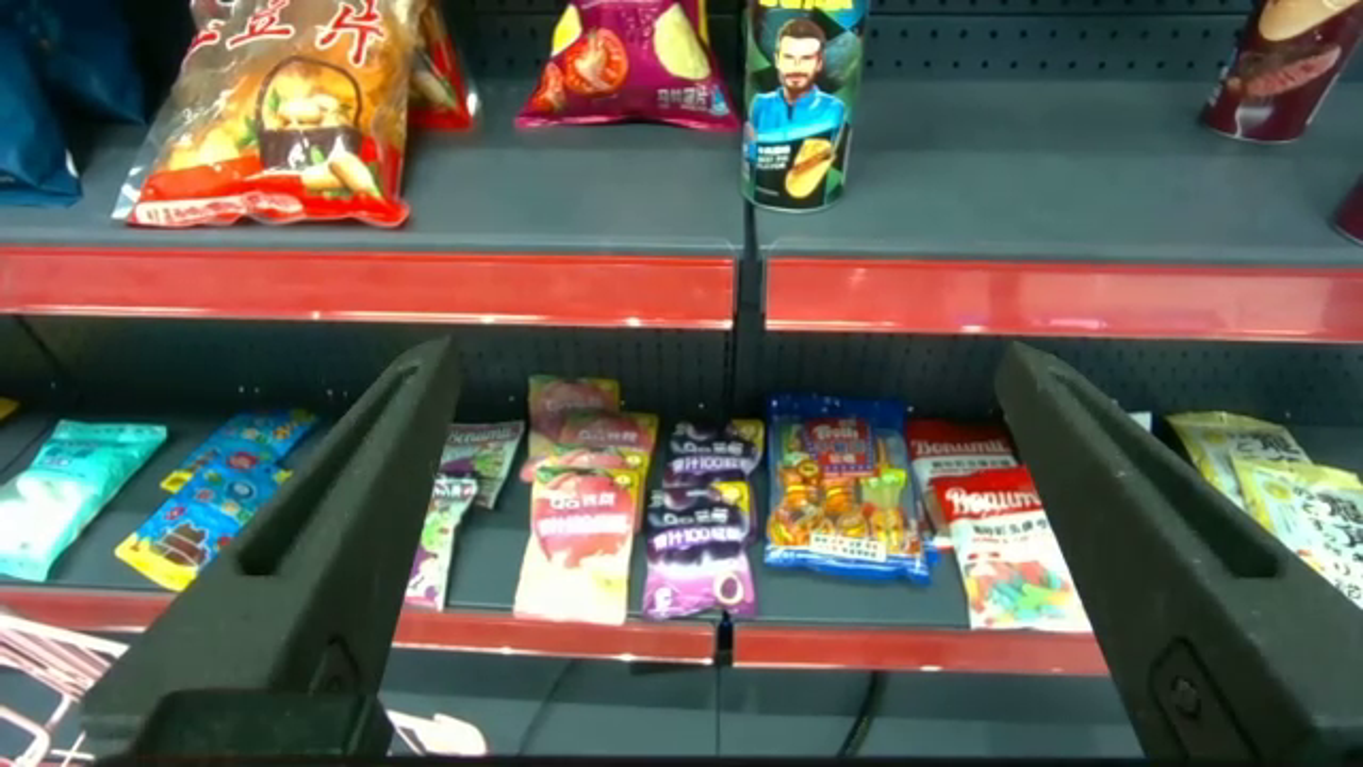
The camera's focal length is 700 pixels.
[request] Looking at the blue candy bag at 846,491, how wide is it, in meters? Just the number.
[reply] 0.149
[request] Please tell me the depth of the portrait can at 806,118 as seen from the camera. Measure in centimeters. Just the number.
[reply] 39.2
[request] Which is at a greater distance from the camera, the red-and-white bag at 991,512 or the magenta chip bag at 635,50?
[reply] red-and-white bag
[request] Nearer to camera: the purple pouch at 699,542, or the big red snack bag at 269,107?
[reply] big red snack bag
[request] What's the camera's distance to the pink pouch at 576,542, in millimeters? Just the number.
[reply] 706
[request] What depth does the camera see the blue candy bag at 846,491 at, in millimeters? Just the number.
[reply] 741
